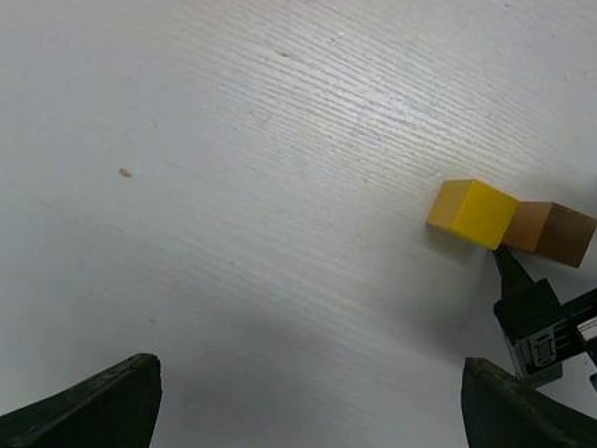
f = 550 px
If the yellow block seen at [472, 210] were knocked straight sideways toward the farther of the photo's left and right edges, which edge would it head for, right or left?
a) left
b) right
a
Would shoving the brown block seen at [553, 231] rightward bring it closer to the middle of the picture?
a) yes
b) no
b
